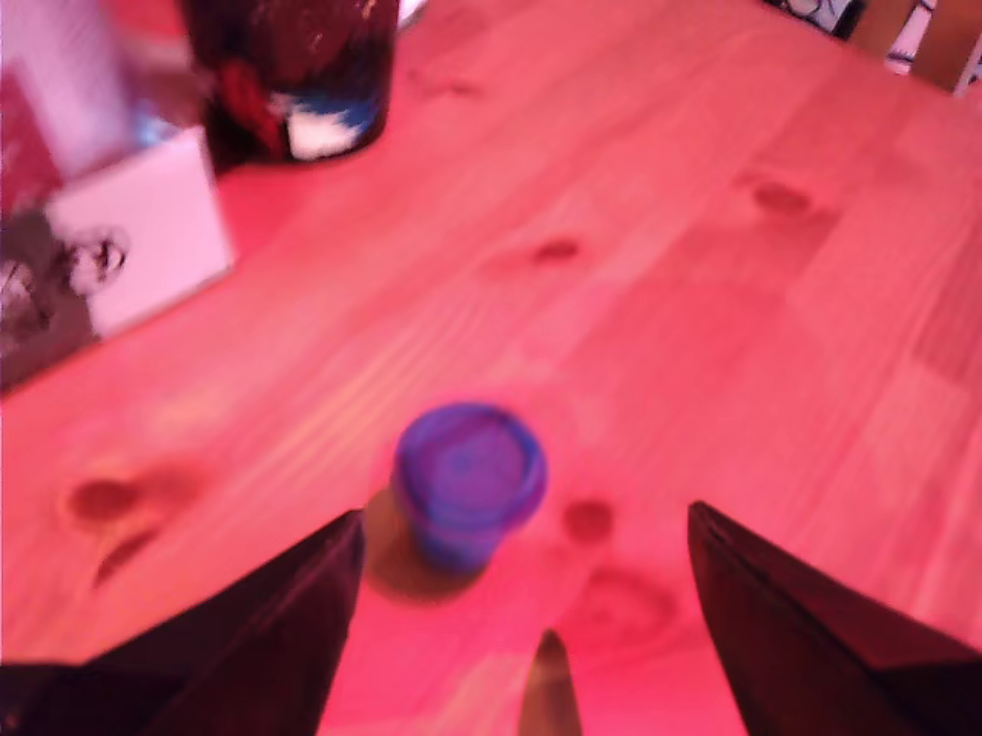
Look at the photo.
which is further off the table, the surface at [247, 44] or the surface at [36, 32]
The surface at [36, 32]
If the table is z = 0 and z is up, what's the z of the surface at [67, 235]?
1.7 inches
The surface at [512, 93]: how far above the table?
0.0 inches
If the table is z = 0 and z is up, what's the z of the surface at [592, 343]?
0.0 inches
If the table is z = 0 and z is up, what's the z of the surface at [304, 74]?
1.6 inches
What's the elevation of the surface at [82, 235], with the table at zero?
1.6 inches
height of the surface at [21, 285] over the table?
1.3 inches
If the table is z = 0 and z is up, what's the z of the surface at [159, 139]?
2.2 inches
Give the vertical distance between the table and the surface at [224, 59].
1.6 inches
